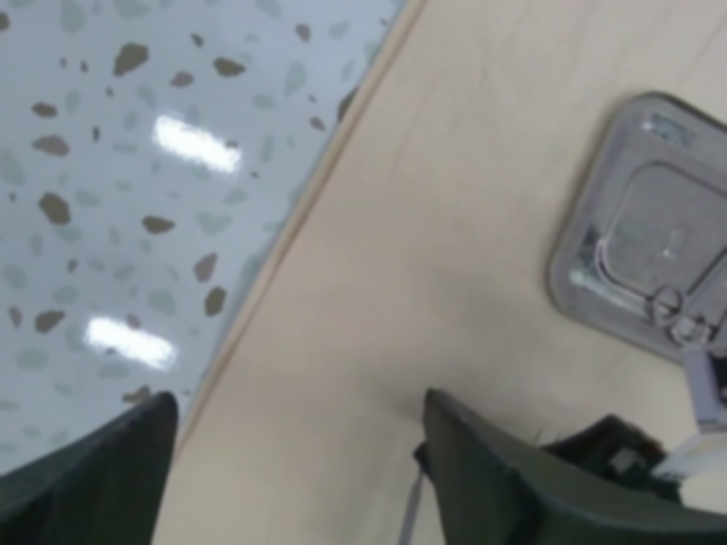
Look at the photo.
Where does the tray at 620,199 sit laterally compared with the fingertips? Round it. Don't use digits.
Right twenty-one centimetres
